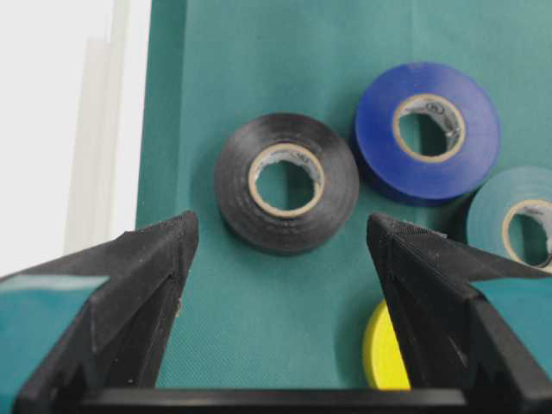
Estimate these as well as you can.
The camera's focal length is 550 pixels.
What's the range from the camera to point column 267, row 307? Roughly 26.6 centimeters from the viewpoint.
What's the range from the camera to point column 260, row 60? Roughly 30.2 centimeters from the viewpoint.
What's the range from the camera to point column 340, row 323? Roughly 26.6 centimeters from the viewpoint.
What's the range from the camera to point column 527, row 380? Roughly 8.5 centimeters from the viewpoint.
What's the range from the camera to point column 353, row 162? Roughly 27.1 centimeters from the viewpoint.
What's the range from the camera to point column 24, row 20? Roughly 29.6 centimeters from the viewpoint.
